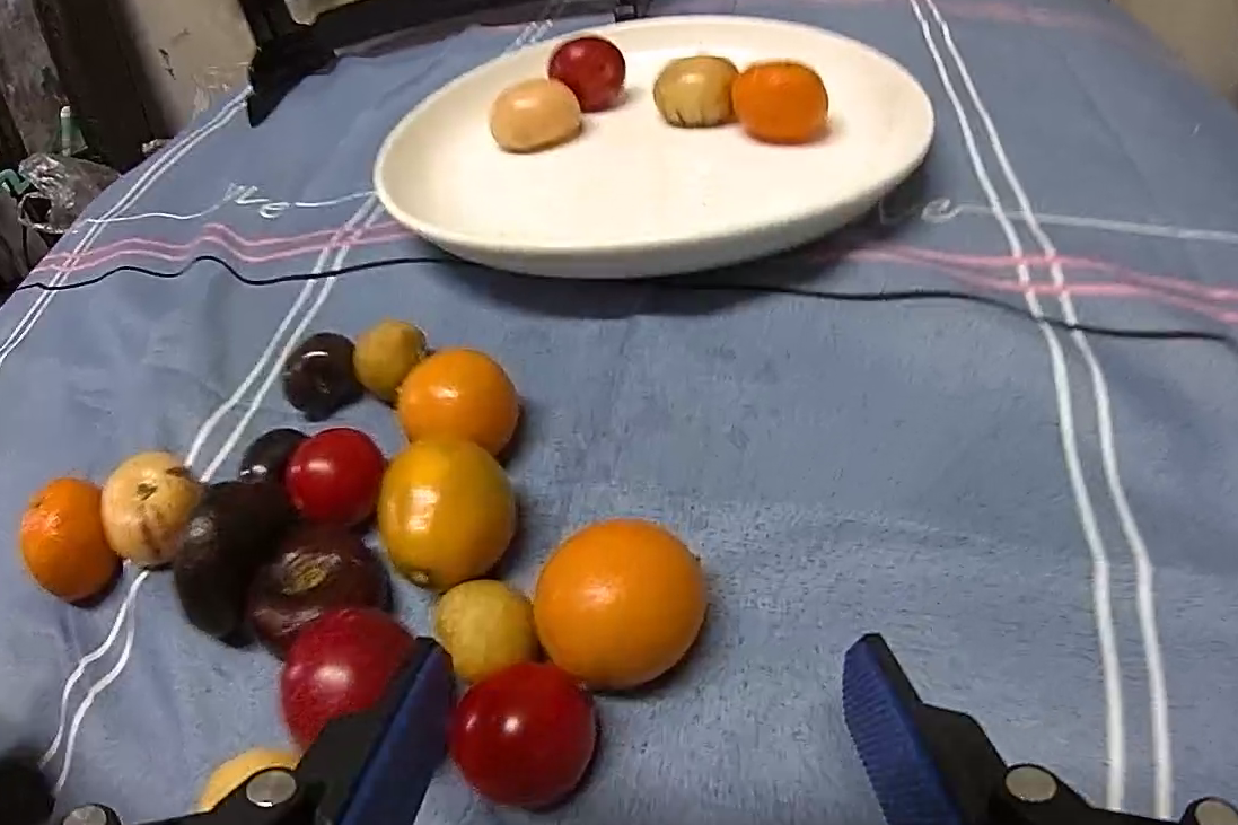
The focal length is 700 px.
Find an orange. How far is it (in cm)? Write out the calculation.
Position in the image: (620, 596)
Edge pixels: (534, 603), (705, 603)
Size in pixels = 705 - 534 = 171 px
Physical size ~ 3.7 cm
Depth = focal length * physical size / size in pixels = 700 * 3.7 / 171 = 15.1 cm
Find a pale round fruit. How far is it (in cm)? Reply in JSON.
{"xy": [388, 351], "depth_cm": 22.2}
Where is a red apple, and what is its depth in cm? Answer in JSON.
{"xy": [589, 66], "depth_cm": 31.6}
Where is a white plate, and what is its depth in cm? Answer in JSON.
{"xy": [639, 199], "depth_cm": 28.0}
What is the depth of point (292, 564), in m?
0.17
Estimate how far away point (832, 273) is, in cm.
23.6
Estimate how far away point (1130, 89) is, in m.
0.30
